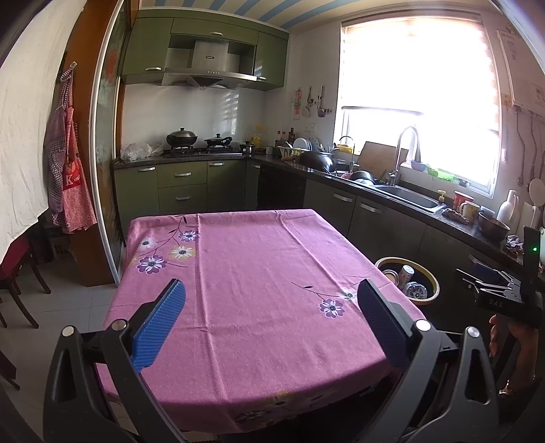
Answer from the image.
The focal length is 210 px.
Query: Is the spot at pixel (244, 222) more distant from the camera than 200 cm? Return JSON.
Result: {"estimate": false}
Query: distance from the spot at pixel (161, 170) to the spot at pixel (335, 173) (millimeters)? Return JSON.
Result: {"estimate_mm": 1382}
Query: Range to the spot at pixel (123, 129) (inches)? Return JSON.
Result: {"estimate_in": 62}
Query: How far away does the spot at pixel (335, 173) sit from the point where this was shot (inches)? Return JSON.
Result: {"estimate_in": 53}
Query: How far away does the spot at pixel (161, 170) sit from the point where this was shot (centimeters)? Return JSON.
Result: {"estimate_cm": 156}
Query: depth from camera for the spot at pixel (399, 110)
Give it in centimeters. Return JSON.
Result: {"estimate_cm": 118}
